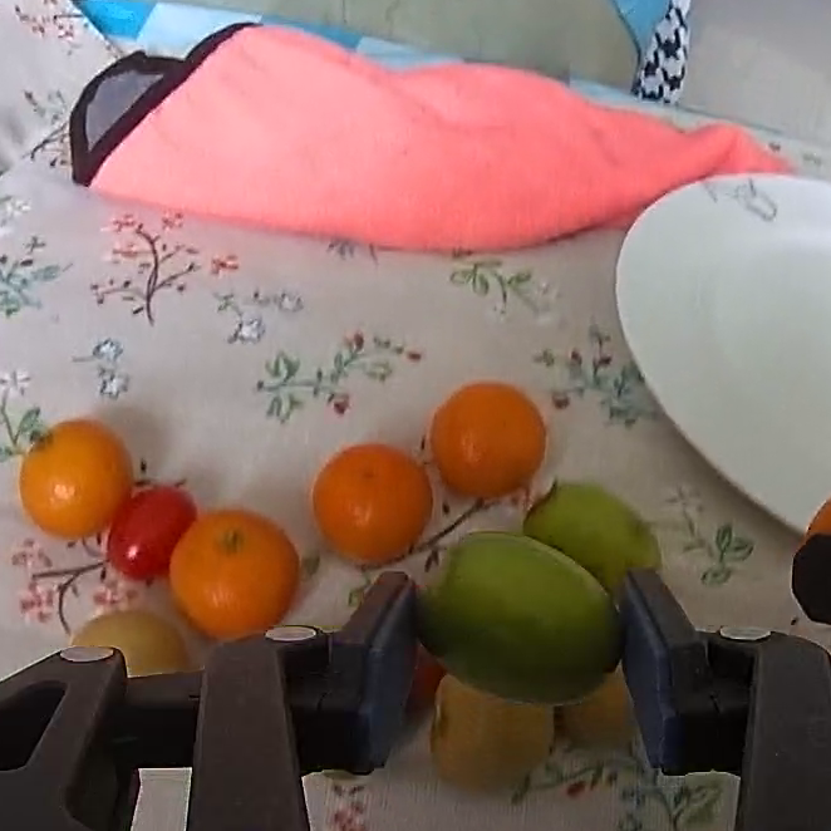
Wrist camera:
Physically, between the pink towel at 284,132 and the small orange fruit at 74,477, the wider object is the pink towel.
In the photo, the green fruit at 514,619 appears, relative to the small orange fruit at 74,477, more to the right.
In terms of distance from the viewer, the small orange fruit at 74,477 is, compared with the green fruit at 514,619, farther.
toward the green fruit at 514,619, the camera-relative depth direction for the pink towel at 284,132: closer
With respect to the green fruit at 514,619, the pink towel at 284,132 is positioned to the left in the frame.
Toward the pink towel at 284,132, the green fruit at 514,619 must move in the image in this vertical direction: up.
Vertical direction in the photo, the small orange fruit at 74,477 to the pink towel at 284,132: up.
